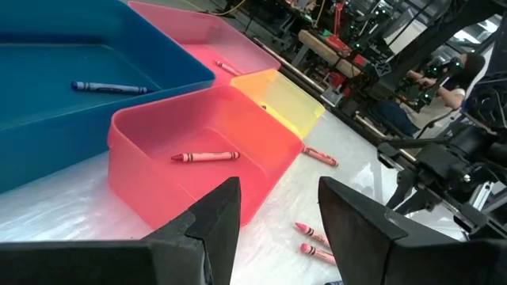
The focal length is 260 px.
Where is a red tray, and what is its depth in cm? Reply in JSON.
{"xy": [257, 150], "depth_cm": 34.9}
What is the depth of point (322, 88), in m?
0.81
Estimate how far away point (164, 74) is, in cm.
36.9
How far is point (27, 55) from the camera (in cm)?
29.5
